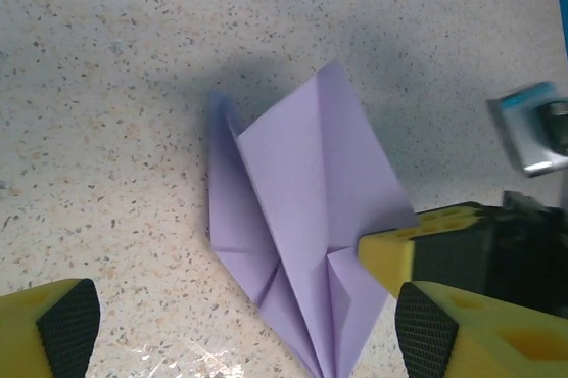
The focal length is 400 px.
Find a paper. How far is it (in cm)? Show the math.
Pixel: (303, 181)
Edges: (228, 269), (400, 184)
Apparent size = sqrt((400 - 228)^2 + (269 - 184)^2) = 192 px
Real size ≈ 11.0 cm
Distance from the camera = focal length * real size / apparent size = 400 * 11.0 / 192 = 22.9 cm
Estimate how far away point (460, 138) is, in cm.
39.2
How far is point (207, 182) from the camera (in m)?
0.24
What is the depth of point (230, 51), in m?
0.26
